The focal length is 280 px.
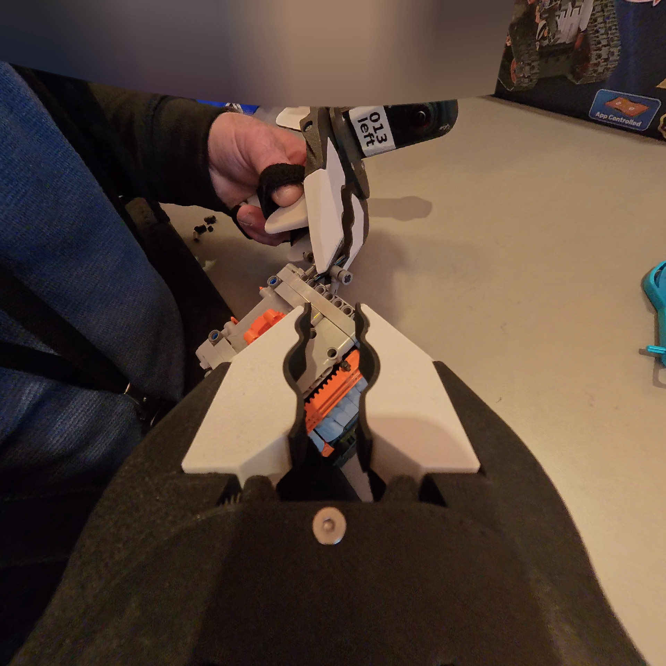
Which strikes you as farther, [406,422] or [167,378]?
[167,378]

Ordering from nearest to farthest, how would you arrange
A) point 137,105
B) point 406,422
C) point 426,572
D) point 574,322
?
1. point 426,572
2. point 406,422
3. point 574,322
4. point 137,105

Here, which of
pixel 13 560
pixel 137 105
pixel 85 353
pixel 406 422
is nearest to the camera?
pixel 406 422

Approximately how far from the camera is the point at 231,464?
0.063 meters

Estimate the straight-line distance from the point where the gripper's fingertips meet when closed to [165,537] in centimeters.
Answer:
12.0

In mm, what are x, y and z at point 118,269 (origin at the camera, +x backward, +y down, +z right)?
(-197, -45, -151)

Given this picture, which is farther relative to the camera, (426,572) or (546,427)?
(546,427)

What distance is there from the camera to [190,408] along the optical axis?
0.250 ft

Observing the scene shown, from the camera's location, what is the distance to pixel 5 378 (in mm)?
138

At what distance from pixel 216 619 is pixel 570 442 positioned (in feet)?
0.723

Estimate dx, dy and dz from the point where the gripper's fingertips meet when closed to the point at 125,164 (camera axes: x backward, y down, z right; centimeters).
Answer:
(-10.0, -13.7, -18.8)

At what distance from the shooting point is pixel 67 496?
157 mm

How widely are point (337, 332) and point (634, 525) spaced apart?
7.70 inches

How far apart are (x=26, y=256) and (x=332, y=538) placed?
199 millimetres

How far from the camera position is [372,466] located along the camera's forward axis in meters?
0.076

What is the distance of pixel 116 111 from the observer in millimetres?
234

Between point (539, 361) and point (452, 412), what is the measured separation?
0.175 m

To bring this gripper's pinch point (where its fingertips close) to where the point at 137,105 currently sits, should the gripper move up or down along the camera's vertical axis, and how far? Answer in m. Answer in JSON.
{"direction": "up", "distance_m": 0.173}

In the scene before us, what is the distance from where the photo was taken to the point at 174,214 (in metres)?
0.462

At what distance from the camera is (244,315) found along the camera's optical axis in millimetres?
317

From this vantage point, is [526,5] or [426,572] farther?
[526,5]

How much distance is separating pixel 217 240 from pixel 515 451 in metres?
0.419

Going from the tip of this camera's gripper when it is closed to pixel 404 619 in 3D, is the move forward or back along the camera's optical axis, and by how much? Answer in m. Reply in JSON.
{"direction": "back", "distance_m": 0.113}

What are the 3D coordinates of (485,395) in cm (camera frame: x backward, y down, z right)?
(-20.6, 4.6, 11.3)

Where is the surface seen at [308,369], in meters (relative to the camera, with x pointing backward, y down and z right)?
(-0.143, 0.019, -0.012)

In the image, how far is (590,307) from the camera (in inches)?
8.30

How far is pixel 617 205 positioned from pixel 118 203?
43.2 centimetres
